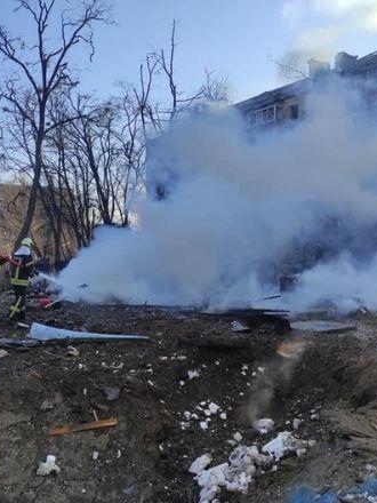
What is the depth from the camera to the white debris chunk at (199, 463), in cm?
570.3
